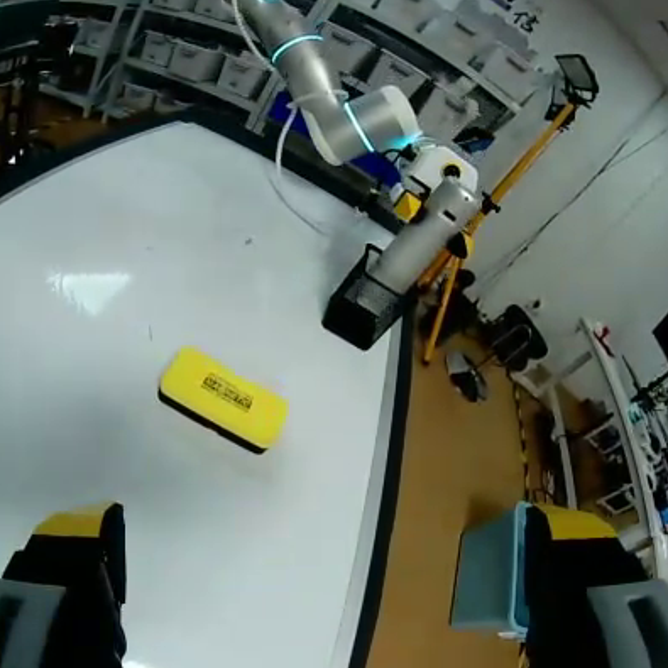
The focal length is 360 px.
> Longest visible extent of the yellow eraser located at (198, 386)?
I'd say 10.9 cm.
